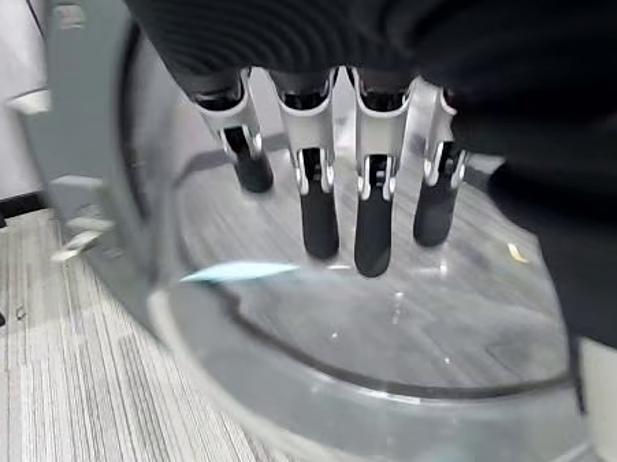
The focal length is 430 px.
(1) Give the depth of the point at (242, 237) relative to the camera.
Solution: I'd estimate 18.2 cm.
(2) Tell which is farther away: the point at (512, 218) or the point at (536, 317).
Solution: the point at (536, 317)
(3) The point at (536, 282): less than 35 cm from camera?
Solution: yes
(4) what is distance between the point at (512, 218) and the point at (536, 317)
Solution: Roughly 10.7 cm.
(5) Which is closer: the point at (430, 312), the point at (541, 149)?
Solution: It looks like the point at (541, 149) is nearer.
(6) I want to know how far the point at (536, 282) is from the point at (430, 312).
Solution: The distance is about 4.1 cm.
